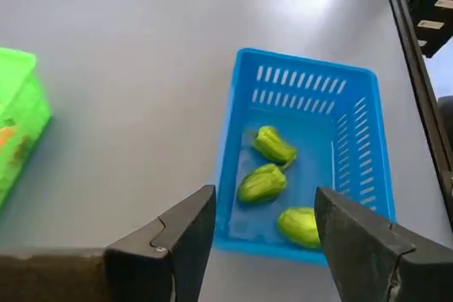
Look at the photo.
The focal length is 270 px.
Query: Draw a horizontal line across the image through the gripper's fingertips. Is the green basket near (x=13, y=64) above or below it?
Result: above
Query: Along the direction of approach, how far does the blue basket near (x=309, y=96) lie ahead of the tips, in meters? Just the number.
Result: 0.151
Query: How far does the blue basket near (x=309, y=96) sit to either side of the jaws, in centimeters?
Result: right by 5.3
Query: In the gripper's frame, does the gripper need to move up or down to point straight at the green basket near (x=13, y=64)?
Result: up
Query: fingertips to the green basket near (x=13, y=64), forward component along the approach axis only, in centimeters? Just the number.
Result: 10.7
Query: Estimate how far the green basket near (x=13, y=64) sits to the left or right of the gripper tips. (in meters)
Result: left by 0.173
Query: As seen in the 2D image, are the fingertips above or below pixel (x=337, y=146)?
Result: below
